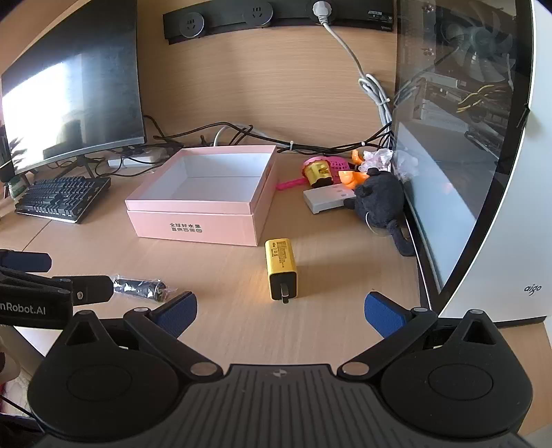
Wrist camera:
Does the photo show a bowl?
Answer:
No
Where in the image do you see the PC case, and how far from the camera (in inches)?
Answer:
<500, 207>, 4.8 inches
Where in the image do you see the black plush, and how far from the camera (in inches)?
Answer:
<380, 203>, 12.8 inches
